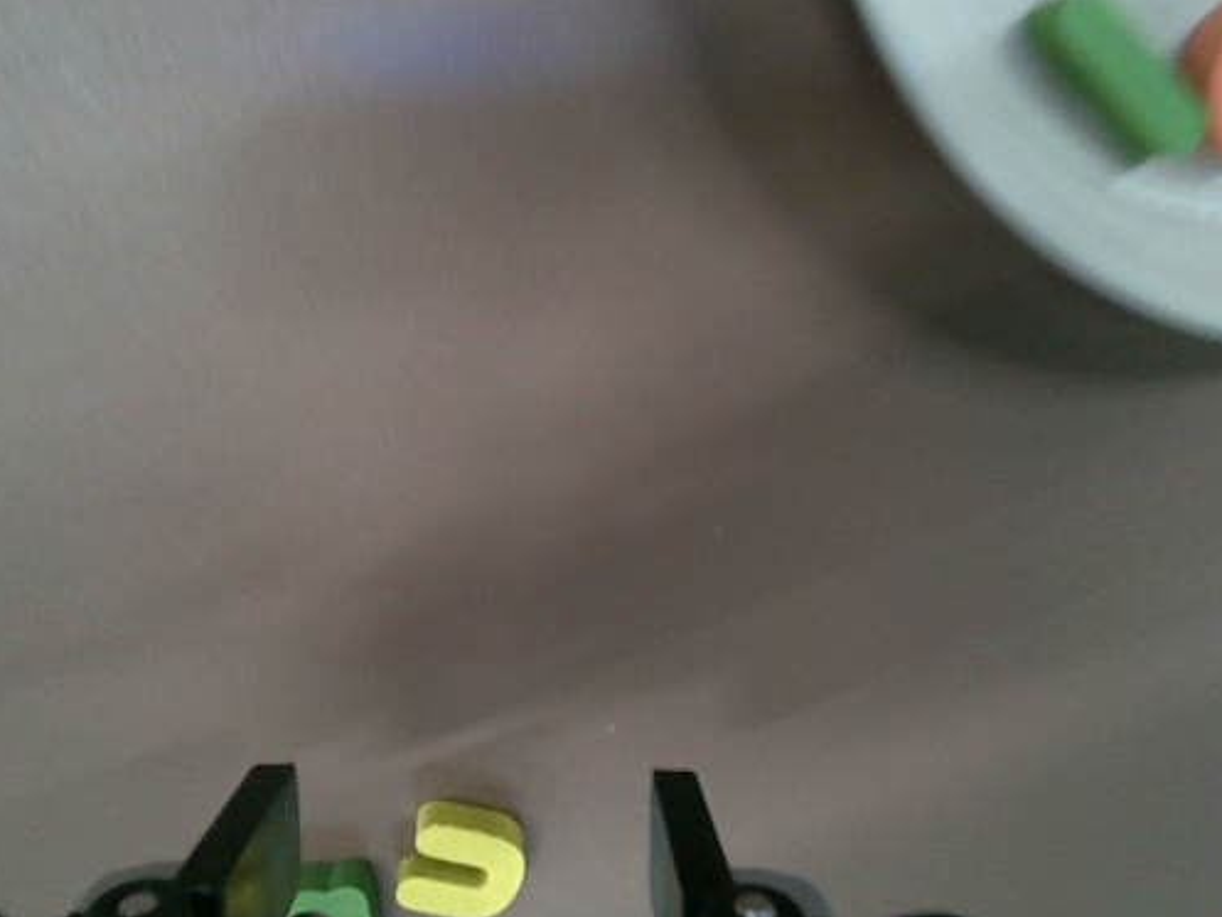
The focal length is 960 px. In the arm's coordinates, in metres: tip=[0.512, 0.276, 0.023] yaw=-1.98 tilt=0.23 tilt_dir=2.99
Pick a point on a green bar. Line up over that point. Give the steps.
Green bar: at (1085, 35)
Where the gripper would land: (477, 723)
Error right in the picture ≈ 0.094 m
Error up in the picture ≈ 0.125 m
Picture right, in the arm's axes = (cos(yaw), sin(yaw)) = (cos(-1.98), sin(-1.98)) = (-0.398, -0.917)
Picture up, in the arm's axes = (-sin(yaw), cos(yaw)) = (0.917, -0.398)
Move = error right × picture right + error up × picture up = 0.094 × (-0.398, -0.917) + 0.125 × (0.917, -0.398) = (0.077, -0.136) m
Target = tip + move = (0.512, 0.276) + (0.077, -0.136) = (0.589, 0.140) m
Distance to move = √(0.077² + (-0.136)²) = 0.156 m
Already lined up (within 0.02 m)? 0.156 ≥ 0.02, so no
